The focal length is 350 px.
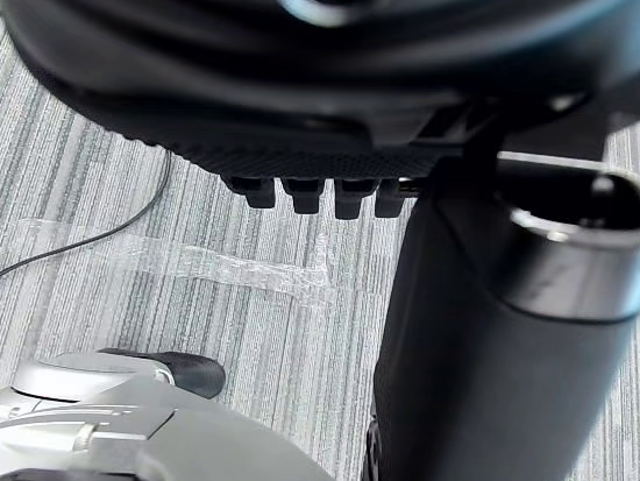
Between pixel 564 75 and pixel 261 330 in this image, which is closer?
pixel 564 75

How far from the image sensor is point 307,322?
62.0 centimetres

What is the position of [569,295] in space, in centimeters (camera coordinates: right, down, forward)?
(2.5, 0.6, 3.4)

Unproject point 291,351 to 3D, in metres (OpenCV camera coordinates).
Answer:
(-0.050, 0.194, 0.602)

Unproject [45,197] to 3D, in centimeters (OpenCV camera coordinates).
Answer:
(-43.4, -6.8, 56.7)

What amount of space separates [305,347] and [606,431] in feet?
2.36

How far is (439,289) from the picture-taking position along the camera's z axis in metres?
0.04

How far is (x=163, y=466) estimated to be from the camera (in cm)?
9.9

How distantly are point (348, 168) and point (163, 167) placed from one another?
632 mm

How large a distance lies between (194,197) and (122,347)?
0.27 m

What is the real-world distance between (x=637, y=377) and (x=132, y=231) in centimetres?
115.1

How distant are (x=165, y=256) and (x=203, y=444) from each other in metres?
0.53

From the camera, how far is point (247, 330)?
592 mm

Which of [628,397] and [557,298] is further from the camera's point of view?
[628,397]

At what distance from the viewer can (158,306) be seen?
0.57 m

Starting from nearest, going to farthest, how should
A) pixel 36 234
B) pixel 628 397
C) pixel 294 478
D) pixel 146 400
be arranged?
1. pixel 294 478
2. pixel 146 400
3. pixel 36 234
4. pixel 628 397

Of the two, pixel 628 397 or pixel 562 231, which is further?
pixel 628 397

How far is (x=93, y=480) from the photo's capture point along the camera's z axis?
10.5 centimetres

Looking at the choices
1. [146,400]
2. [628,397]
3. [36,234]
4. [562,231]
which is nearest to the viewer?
[562,231]

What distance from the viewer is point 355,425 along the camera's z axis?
0.60 meters

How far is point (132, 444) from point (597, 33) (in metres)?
0.15

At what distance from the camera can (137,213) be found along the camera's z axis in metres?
0.59

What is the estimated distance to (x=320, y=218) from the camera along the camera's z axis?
0.67 metres
